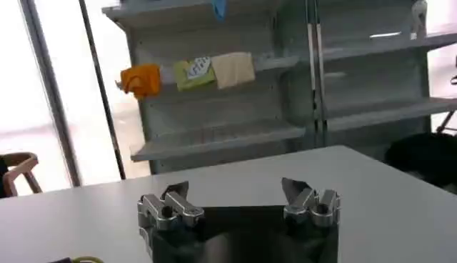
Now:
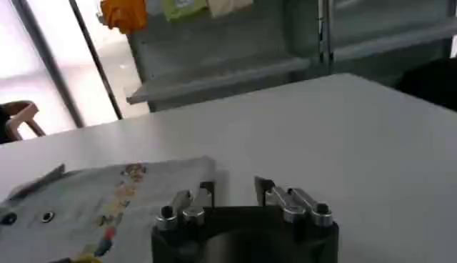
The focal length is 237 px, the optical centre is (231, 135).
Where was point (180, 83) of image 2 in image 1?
[183, 144]
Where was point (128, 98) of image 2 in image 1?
[132, 156]
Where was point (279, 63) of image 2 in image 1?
[277, 131]
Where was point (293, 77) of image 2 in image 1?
[290, 143]
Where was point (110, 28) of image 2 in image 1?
[126, 93]
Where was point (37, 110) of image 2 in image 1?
[37, 162]
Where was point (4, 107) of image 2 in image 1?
[4, 158]
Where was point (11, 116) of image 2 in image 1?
[10, 167]
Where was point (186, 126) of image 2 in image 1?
[195, 189]
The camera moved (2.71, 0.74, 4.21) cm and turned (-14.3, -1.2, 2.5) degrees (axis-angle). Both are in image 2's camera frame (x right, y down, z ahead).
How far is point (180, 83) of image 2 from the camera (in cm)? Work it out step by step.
Same point in image 1: (183, 144)
Lens distortion: small
With the camera's turn undone = (183, 144) rotated by (14.3, 1.2, -2.5) degrees = (186, 86)
Disparity in x = 186 − 180 = 6 px, too small to triangulate
Estimated depth ≈ 119.1 cm
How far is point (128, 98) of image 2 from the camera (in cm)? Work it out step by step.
Same point in image 1: (132, 156)
Lens distortion: small
With the camera's turn undone = (132, 156) rotated by (14.3, 1.2, -2.5) degrees = (137, 101)
Disparity in x = 137 − 128 = 9 px, too small to triangulate
Estimated depth ≈ 115.4 cm
